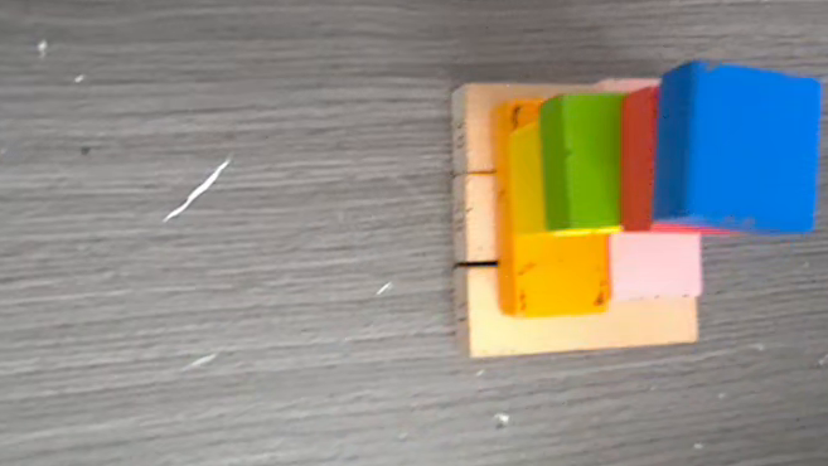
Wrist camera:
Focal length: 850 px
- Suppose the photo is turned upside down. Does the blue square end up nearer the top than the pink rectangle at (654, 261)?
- no
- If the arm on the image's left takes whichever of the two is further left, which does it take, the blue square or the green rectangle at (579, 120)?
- the green rectangle
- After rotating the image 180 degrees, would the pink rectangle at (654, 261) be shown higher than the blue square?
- yes
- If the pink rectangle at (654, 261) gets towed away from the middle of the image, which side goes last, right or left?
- left
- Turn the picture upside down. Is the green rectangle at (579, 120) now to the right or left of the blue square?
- right
